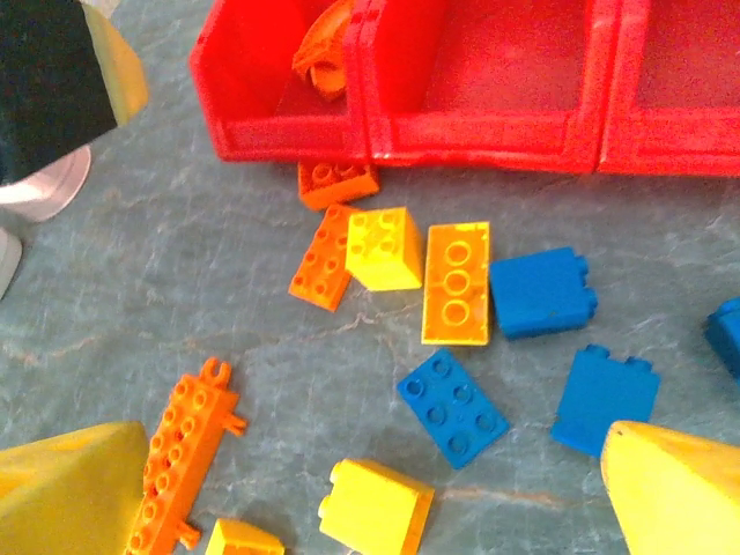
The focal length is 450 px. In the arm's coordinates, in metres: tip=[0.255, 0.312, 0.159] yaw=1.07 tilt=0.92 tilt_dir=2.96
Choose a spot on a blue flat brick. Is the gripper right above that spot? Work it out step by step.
Blue flat brick: pixel (453, 407)
Where the gripper would land: (481, 455)
Gap right in the picture ≈ -0.010 m
Gap up in the picture ≈ 0.021 m
Picture right, in the arm's axes = (cos(yaw), sin(yaw)) = (cos(1.07), sin(1.07)) = (0.480, 0.877)
Picture up, in the arm's axes = (-sin(yaw), cos(yaw)) = (-0.877, 0.480)
Move = gap right × picture right + gap up × picture up = -0.010 × (0.480, 0.877) + 0.021 × (-0.877, 0.480) = (-0.023, 0.001) m
Goal = tip + move = (0.255, 0.312) + (-0.023, 0.001) = (0.232, 0.313) m
Distance to move = √((-0.023)² + 0.001²) = 0.023 m
Lined up (within 0.02 m)? 0.023 ≥ 0.02, so no
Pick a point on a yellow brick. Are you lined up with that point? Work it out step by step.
Yellow brick: pixel (376, 505)
Where the gripper would land: (481, 455)
Gap right in the picture ≈ -0.044 m
Gap up in the picture ≈ -0.021 m
Picture right, in the arm's axes = (cos(yaw), sin(yaw)) = (cos(1.07), sin(1.07)) = (0.480, 0.877)
Picture up, in the arm's axes = (-sin(yaw), cos(yaw)) = (-0.877, 0.480)
Move = gap right × picture right + gap up × picture up = -0.044 × (0.480, 0.877) + (-0.021) × (-0.877, 0.480) = (-0.003, -0.049) m
Goal = tip + move = (0.255, 0.312) + (-0.003, -0.049) = (0.252, 0.263) m
Distance to move = √((-0.003)² + (-0.049)²) = 0.049 m
Lined up (within 0.02 m)? 0.049 ≥ 0.02, so no
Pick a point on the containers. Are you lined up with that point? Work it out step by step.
Containers: pixel (463, 148)
Where the gripper would land: (481, 455)
Gap right in the picture ≈ 0.008 m, after correcting for the viewing angle (in raw pixels, the point is left of the landing spot)
Gap up in the picture ≈ 0.150 m
Picture right, in the arm's axes = (cos(yaw), sin(yaw)) = (cos(1.07), sin(1.07)) = (0.480, 0.877)
Picture up, in the arm's axes = (-sin(yaw), cos(yaw)) = (-0.877, 0.480)
Move = gap right × picture right + gap up × picture up = 0.008 × (0.480, 0.877) + 0.150 × (-0.877, 0.480) = (-0.128, 0.079) m
Goal = tip + move = (0.255, 0.312) + (-0.128, 0.079) = (0.127, 0.391) m
Distance to move = √((-0.128)² + 0.079²) = 0.150 m
Lined up (within 0.02 m)? 0.150 ≥ 0.02, so no
